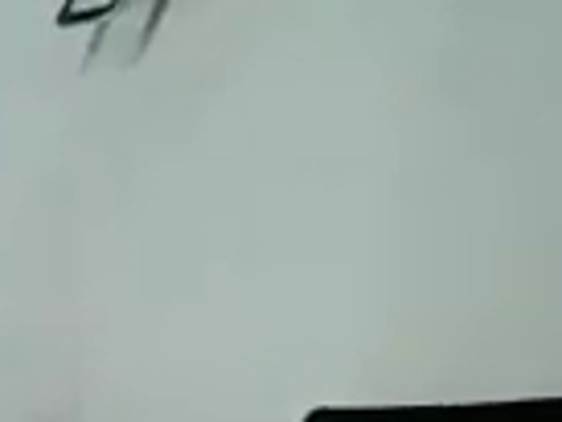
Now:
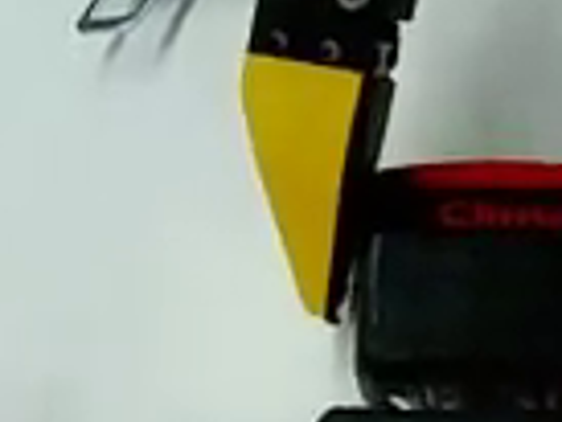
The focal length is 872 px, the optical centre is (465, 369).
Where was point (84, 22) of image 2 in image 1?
[64, 15]
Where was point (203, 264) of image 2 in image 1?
[190, 259]
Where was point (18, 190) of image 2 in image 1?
[6, 191]
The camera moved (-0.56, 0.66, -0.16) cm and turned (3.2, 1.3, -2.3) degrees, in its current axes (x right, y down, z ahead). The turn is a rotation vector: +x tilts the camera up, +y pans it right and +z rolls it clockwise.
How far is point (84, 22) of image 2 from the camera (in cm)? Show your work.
In image 1: (64, 15)
Lens distortion: too large to triangulate
Depth: about 22.2 cm
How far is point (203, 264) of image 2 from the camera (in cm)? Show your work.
In image 1: (190, 259)
Lens distortion: too large to triangulate
Depth: about 18.0 cm
